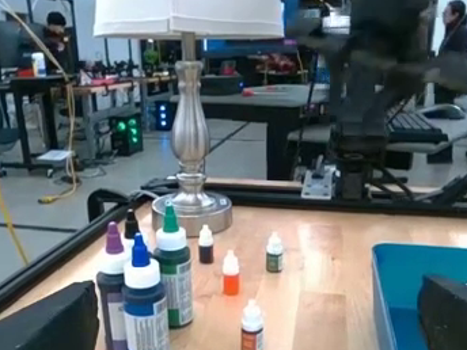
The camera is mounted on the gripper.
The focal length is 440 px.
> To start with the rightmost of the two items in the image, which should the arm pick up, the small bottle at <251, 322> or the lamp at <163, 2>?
The small bottle.
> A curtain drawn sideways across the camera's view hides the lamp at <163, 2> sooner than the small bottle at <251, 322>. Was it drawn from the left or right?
Left.
